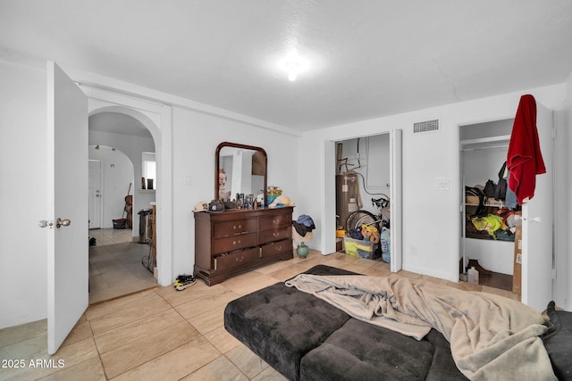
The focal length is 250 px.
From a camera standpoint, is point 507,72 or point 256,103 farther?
point 256,103

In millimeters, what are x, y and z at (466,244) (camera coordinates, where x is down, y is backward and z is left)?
(822, -3721, -2716)

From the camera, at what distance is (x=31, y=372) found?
5.48ft

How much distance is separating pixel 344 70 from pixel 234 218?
222cm

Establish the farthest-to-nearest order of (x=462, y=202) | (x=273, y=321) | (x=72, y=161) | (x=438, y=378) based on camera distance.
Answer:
(x=462, y=202), (x=72, y=161), (x=273, y=321), (x=438, y=378)

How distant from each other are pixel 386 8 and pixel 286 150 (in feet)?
10.9

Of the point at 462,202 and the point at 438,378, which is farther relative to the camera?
the point at 462,202

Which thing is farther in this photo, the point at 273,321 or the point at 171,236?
the point at 171,236

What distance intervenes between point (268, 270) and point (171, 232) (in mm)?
1452

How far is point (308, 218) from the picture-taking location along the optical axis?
4.32m

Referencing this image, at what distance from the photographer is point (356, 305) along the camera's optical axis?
5.34 ft

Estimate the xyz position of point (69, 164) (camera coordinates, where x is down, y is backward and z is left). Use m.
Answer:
(-0.22, -2.06, 1.81)

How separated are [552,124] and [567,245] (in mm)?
1266

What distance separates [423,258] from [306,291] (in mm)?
2459

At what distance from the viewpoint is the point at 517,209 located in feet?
10.7

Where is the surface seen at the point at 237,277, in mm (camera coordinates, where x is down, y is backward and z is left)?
(1189, -3383, 668)

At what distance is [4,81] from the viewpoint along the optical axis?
2.15 meters

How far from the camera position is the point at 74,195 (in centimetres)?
216

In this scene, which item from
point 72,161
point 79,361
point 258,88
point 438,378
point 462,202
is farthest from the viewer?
point 462,202

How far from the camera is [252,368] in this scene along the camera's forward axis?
1716mm

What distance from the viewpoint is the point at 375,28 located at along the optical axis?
1.73 metres

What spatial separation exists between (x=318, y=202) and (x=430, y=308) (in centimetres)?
332

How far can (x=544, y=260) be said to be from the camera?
7.81 ft
